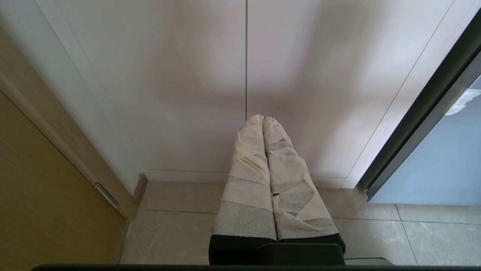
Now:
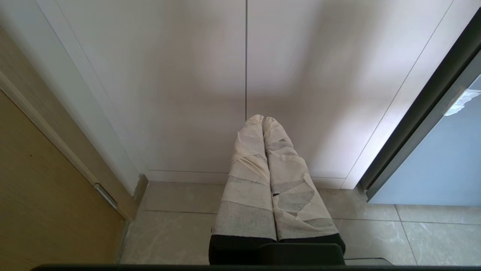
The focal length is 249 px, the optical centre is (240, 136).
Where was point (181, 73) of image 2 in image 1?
[181, 73]
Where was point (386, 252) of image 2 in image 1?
[386, 252]
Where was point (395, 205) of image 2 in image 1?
[395, 205]
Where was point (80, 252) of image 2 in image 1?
[81, 252]
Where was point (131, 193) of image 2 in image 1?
[131, 193]
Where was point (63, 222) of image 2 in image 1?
[63, 222]
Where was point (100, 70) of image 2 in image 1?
[100, 69]
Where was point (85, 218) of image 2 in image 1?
[85, 218]
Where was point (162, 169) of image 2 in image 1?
[162, 169]
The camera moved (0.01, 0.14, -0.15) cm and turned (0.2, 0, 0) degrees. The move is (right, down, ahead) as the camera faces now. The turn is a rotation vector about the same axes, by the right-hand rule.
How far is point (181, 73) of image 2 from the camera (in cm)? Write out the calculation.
Match in image 1: (181, 73)
Lens distortion: small
Corrected for the turn = (181, 73) rotated by (-0.2, 0, 0) degrees = (181, 74)
Shift in y = 74 - 73 = 1 px, too small to triangulate
Depth: about 72.1 cm
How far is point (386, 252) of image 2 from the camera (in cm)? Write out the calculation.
Match in image 1: (386, 252)
Lens distortion: small
Corrected for the turn = (386, 252) rotated by (-0.2, 0, 0) degrees = (386, 253)
Shift in y = 253 - 252 = 1 px, too small to triangulate
Depth: about 102.4 cm
